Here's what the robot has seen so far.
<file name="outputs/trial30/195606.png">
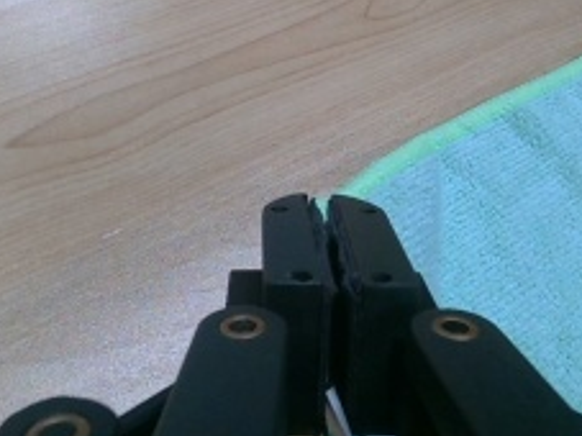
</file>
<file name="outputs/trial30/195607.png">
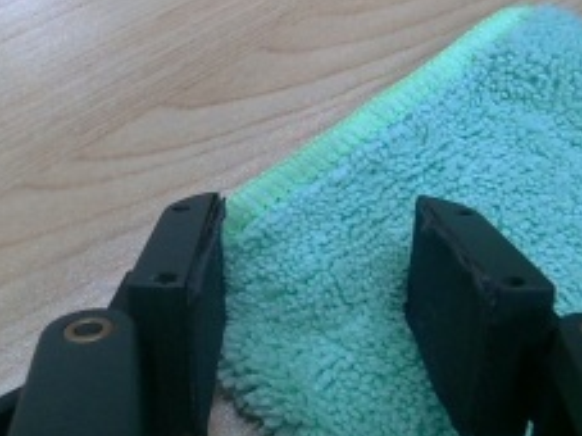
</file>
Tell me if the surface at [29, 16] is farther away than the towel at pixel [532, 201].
Yes.
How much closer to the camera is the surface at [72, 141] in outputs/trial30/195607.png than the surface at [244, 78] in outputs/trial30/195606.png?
5.3 centimeters.
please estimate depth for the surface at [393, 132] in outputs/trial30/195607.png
11.5 centimeters.
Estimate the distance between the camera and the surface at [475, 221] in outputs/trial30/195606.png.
16.6 centimeters.
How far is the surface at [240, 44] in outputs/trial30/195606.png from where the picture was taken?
18.3 centimeters.
